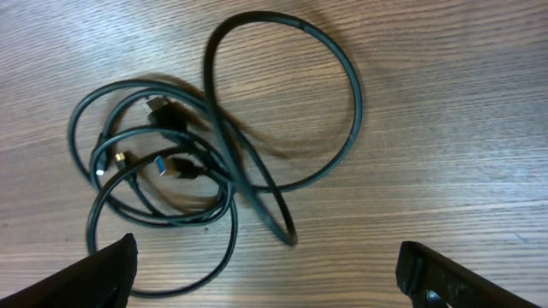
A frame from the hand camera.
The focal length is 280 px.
Is the gripper currently to the right of the small connector near column 177, row 167, so that it must move left? Write 1 for yes and 0 for no.
1

How far is the small connector near column 177, row 167 from where the picture was taken? In cm, please.
22.9 centimeters.

